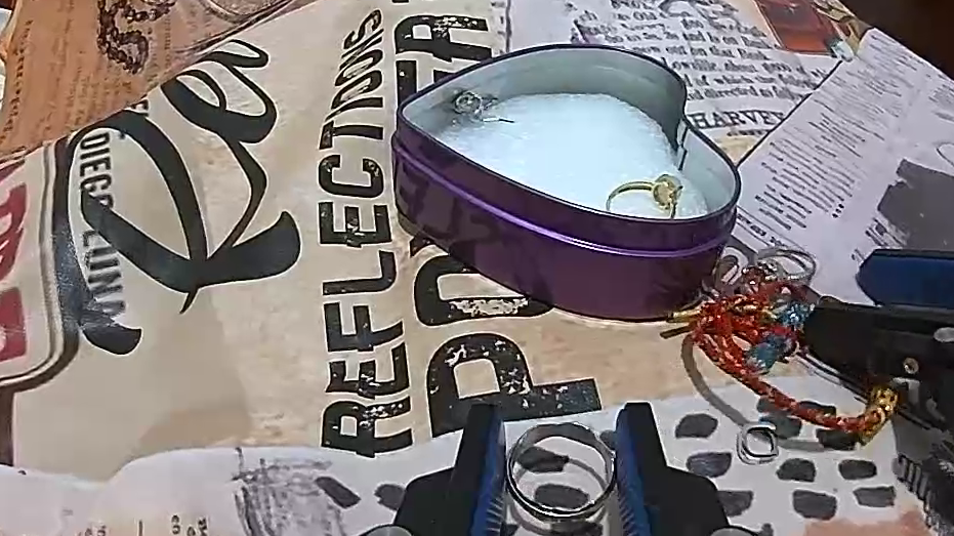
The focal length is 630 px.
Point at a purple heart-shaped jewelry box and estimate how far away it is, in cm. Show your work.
Position in the image: (581, 259)
Endpoints: (396, 125), (734, 217)
Apparent span = sqrt((734 - 396)^2 + (217 - 125)^2) = 350 px
Actual span ≈ 9.7 cm
Distance from the camera = focal length * actual span / apparent span = 630 * 9.7 / 350 = 17.5 cm
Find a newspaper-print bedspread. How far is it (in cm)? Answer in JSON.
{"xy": [171, 338], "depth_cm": 16.8}
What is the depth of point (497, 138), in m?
0.192
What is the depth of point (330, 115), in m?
0.217
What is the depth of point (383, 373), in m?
0.164
